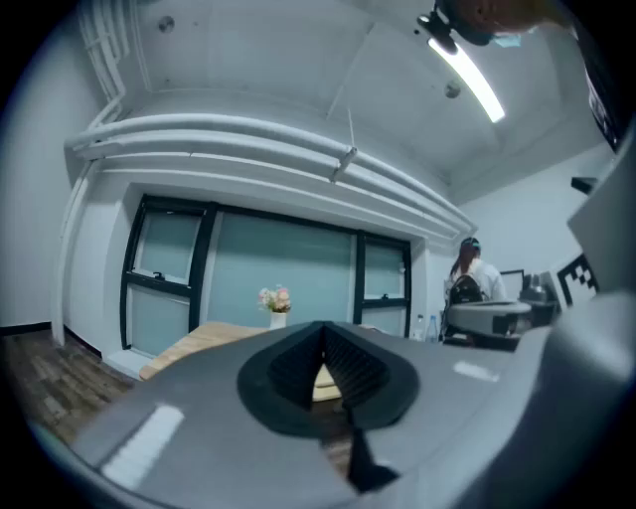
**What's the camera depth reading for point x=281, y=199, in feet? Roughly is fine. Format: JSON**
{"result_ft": 4}

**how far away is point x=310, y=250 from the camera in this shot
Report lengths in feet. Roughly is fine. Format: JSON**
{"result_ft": 5}

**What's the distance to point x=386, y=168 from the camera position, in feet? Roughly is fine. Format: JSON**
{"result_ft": 4}

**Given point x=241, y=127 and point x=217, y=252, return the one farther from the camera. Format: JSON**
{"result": "point x=217, y=252"}

